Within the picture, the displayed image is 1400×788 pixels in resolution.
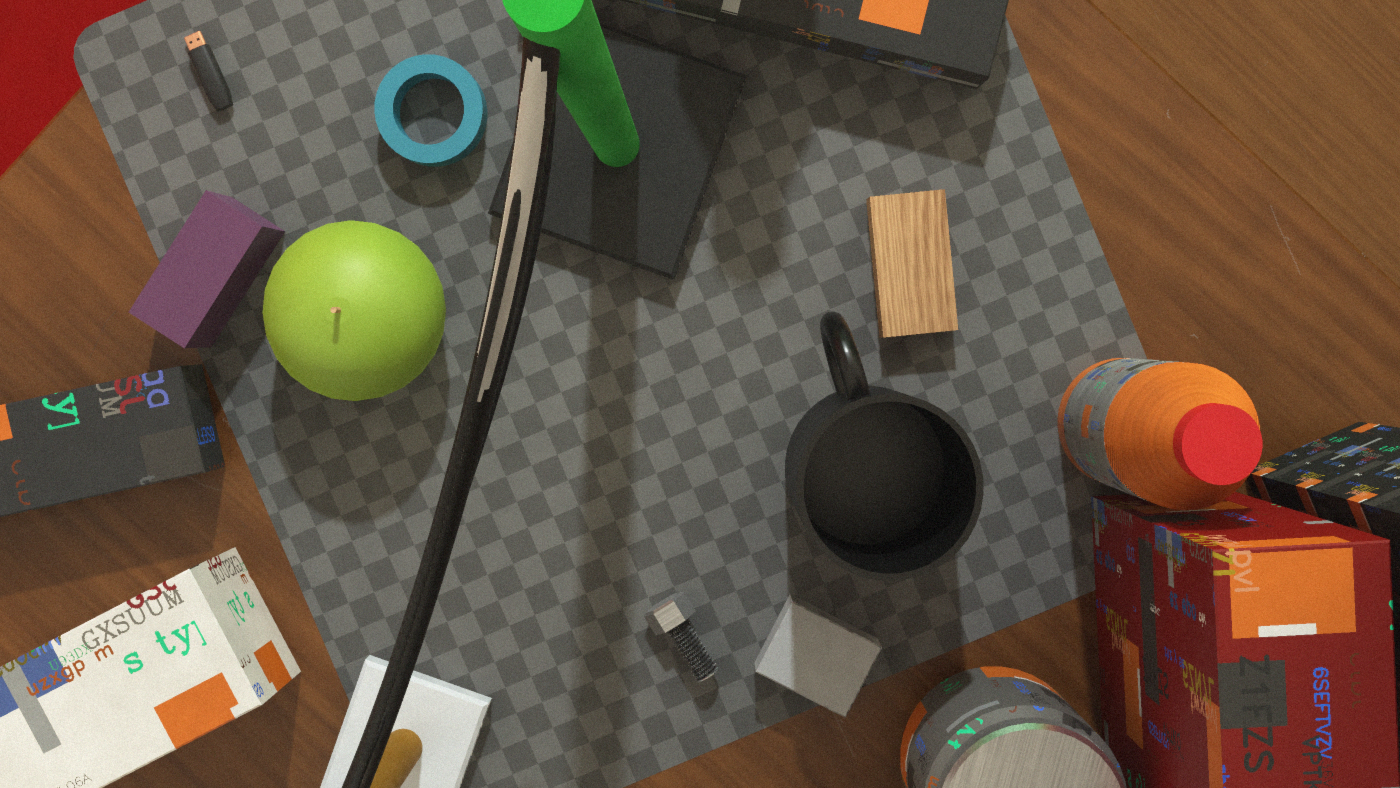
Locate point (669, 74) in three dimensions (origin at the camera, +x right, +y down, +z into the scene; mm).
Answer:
(-14, -144, 818)

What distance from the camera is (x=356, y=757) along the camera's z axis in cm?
68.0

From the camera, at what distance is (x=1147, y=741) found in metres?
0.754

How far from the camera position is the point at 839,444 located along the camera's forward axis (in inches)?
32.88

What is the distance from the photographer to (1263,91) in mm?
1742

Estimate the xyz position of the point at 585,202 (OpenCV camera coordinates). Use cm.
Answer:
(-5.2, -8.6, 82.0)

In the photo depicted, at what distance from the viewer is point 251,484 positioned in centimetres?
84.1

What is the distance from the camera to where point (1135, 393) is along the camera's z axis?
2.365 ft

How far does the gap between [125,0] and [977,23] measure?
1.020m

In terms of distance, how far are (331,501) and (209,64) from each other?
206 millimetres

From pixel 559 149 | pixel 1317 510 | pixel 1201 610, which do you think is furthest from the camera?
pixel 559 149

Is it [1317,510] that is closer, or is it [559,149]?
[1317,510]

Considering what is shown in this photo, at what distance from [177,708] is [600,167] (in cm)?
29.8

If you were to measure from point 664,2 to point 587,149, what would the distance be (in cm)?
7.4

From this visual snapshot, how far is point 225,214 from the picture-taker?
79.2 centimetres

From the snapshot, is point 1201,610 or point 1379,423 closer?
point 1201,610

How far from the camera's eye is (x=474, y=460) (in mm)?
643

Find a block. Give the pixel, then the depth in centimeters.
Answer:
(912, 263), 81.8 centimeters
